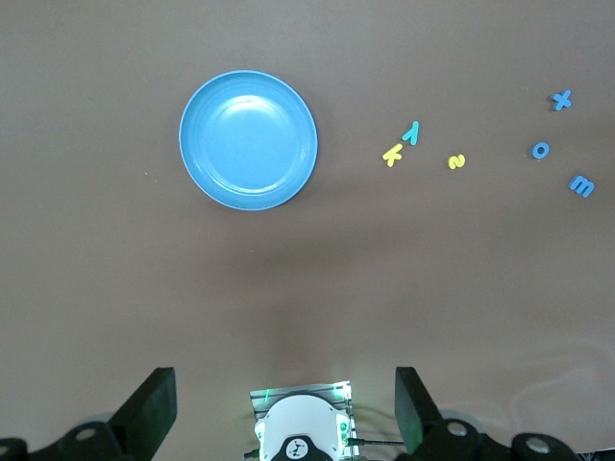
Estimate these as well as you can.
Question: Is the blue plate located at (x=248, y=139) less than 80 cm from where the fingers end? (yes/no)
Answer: yes

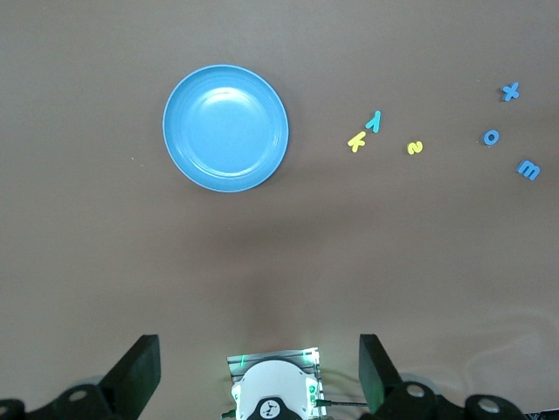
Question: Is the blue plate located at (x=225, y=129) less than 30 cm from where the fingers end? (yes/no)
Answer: no

